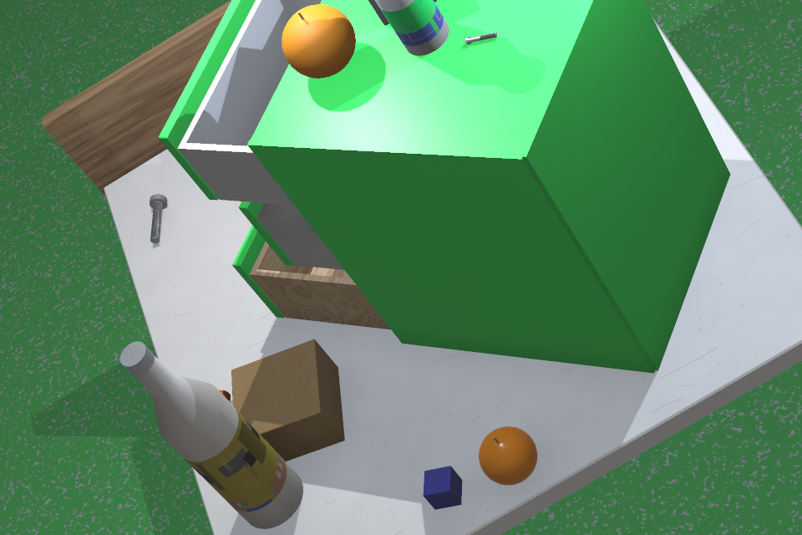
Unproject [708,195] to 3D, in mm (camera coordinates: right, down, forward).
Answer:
(334, -79, 2092)

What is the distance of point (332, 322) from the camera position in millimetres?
2252

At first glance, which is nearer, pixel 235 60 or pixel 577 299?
pixel 577 299

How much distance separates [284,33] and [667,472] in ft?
3.693

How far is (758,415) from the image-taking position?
2.764 meters

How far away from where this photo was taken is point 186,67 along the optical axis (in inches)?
99.55

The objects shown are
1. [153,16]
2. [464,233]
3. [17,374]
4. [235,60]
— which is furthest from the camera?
[153,16]

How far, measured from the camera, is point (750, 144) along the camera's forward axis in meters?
3.067

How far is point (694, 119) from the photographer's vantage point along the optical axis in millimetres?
2048

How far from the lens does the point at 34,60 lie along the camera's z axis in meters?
4.048

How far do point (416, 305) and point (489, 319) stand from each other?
0.088 m

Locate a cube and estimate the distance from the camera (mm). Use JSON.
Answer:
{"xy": [443, 487], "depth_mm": 2015}

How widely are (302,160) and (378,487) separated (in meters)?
0.393

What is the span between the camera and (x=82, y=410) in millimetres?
3372

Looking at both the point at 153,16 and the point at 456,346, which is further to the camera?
the point at 153,16

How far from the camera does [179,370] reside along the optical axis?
2328 millimetres

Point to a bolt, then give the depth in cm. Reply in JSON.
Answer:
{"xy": [479, 38], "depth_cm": 187.2}

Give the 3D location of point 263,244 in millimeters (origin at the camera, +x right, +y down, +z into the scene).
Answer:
(-160, -27, 2246)

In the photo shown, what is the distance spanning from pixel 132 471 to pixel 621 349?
1430 millimetres
